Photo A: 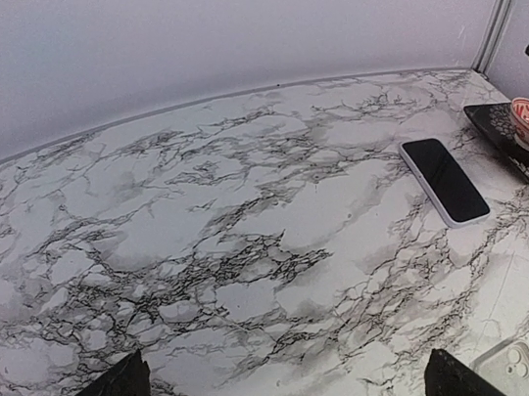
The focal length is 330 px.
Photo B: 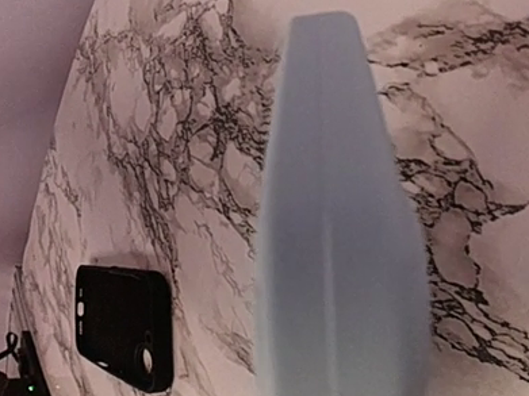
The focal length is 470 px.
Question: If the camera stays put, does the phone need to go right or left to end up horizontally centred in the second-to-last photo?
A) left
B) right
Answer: A)

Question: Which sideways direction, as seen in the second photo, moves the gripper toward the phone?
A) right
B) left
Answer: B)

